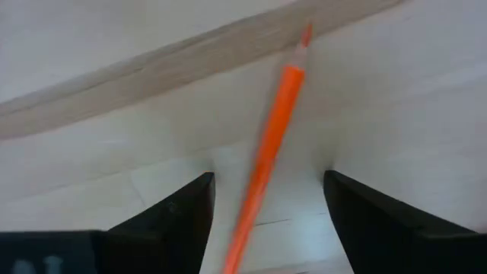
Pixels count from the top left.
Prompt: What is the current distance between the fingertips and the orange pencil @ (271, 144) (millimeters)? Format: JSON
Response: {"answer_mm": 19}

